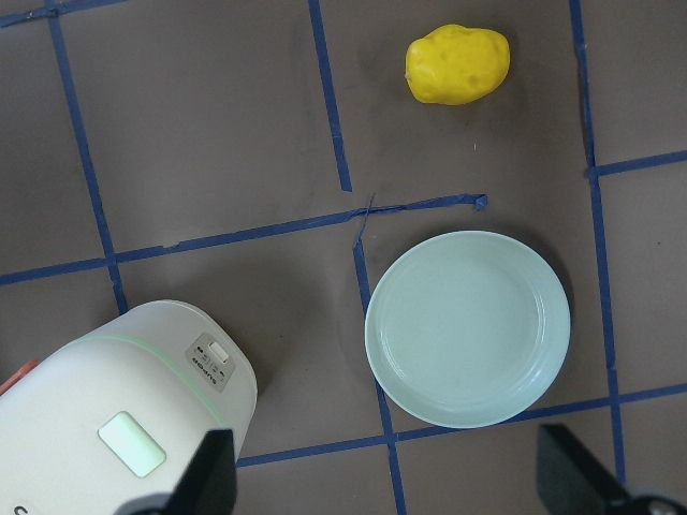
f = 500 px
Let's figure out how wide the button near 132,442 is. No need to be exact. The real width of the button near 132,442 is roughly 3 centimeters.
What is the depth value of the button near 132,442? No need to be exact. The button near 132,442 lies at roughly 33 centimeters from the camera.
